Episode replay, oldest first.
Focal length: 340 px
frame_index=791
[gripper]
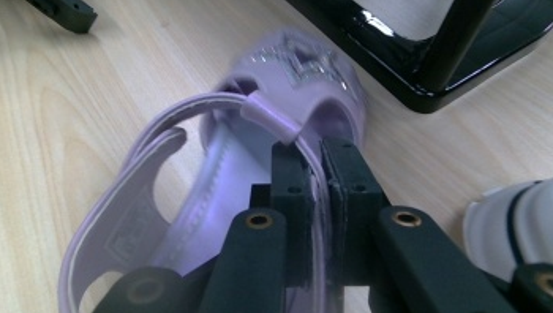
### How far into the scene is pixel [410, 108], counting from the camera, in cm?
19.2 centimetres.

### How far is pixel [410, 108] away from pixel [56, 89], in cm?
20.2 centimetres.

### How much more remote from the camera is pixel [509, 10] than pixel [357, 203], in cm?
14.7 centimetres.

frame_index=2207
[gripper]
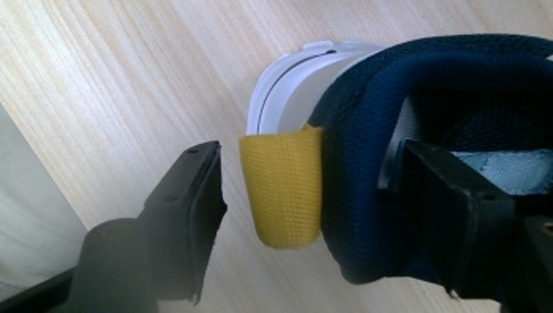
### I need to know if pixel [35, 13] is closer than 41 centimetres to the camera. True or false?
True.

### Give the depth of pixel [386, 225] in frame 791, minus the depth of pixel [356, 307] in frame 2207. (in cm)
-11.5 centimetres.

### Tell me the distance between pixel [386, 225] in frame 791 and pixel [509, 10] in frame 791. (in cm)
23.4 centimetres.

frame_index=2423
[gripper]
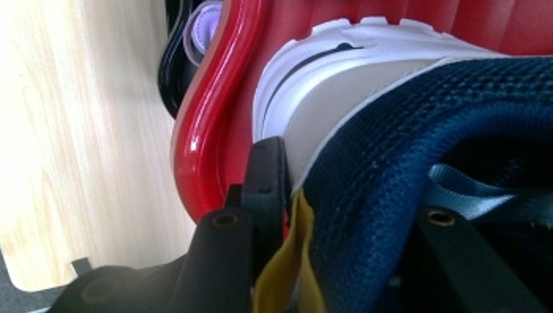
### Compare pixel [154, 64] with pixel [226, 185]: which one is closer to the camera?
Pixel [226, 185].

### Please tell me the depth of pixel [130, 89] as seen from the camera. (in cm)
42.5 centimetres.

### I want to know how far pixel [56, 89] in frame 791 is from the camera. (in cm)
19.7 centimetres.

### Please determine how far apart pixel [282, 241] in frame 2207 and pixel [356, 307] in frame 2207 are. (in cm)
11.6 centimetres.

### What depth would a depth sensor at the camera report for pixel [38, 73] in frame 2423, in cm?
38.9 centimetres.

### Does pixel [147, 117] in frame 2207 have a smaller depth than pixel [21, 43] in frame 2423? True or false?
True.

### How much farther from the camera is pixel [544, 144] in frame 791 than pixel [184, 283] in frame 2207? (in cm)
10.8 centimetres.

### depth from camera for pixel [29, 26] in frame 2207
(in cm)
17.5 centimetres.

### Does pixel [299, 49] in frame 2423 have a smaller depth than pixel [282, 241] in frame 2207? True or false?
False.

